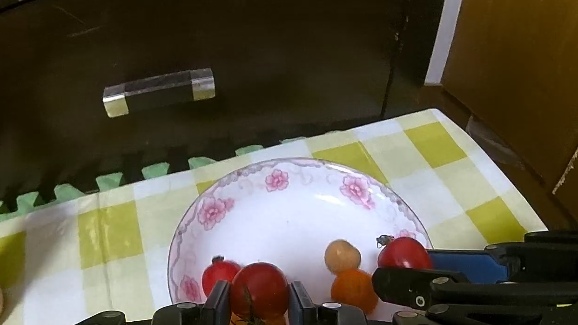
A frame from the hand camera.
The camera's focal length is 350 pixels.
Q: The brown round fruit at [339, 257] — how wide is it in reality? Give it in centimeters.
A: Maybe 2.5 centimeters.
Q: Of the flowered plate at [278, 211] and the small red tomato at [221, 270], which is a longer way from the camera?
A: the flowered plate
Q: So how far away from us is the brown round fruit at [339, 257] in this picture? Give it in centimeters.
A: Roughly 23.4 centimeters.
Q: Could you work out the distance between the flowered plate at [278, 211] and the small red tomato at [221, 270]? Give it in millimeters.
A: Best guess: 82 millimeters.
